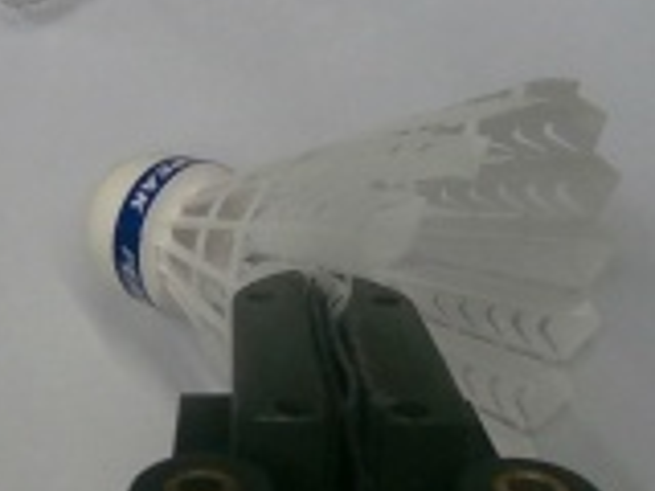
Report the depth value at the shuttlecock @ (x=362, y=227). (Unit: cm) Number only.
11.1

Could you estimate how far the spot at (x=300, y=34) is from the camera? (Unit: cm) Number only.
18.2

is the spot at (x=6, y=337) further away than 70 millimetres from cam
Yep.

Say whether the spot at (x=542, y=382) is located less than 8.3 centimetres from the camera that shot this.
Nope.

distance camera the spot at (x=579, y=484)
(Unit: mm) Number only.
75

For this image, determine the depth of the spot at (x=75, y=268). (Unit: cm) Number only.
16.5

